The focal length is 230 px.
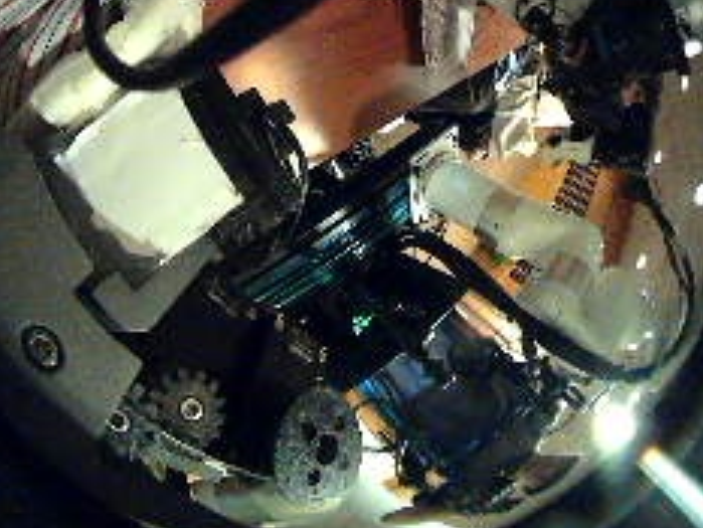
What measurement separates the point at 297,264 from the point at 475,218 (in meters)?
0.275

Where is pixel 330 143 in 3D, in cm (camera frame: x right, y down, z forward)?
(-1.7, -9.7, 17.0)

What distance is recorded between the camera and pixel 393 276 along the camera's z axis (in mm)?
496

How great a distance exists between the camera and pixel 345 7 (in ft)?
0.290

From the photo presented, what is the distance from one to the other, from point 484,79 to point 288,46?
752mm

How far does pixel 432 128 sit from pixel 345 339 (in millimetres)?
418

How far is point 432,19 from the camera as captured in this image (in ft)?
0.397

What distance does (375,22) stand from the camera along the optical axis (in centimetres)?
10.7

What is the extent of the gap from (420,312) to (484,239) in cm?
15.7

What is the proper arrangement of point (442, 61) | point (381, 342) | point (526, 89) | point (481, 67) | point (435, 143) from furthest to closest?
1. point (526, 89)
2. point (381, 342)
3. point (435, 143)
4. point (481, 67)
5. point (442, 61)

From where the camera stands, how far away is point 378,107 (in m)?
0.170

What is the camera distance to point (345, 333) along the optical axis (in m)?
0.472

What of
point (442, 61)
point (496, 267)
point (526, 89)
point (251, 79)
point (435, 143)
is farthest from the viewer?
point (496, 267)

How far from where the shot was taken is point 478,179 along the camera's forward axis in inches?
12.98

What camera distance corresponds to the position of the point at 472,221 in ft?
1.116

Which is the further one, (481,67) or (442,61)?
(481,67)

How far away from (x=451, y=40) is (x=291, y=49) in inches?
7.58

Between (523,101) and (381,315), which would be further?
(523,101)

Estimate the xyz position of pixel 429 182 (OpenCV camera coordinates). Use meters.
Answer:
(0.137, -0.128, 0.367)

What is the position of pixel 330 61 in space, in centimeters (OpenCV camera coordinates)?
(-1.3, -13.9, 11.7)

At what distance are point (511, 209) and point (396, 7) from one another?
11.77 inches

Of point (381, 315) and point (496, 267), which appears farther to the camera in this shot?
point (496, 267)

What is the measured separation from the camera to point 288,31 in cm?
8.6
